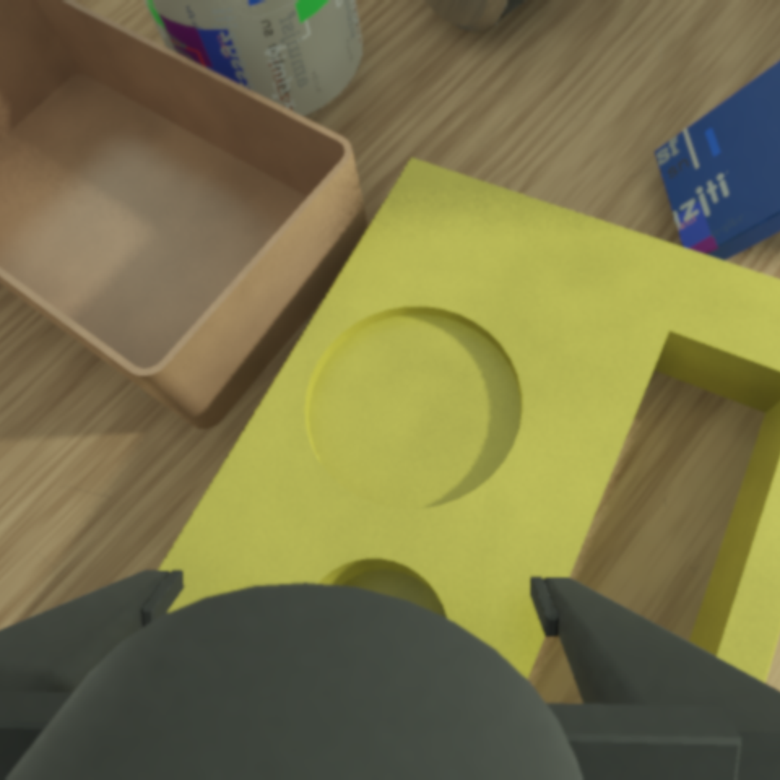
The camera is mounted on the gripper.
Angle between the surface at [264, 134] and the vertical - 0 degrees
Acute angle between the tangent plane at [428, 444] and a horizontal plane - 0 degrees
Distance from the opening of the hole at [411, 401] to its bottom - 0.5 cm
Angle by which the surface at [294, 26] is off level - 90 degrees
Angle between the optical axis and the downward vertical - 24 degrees
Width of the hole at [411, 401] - 5.4 cm
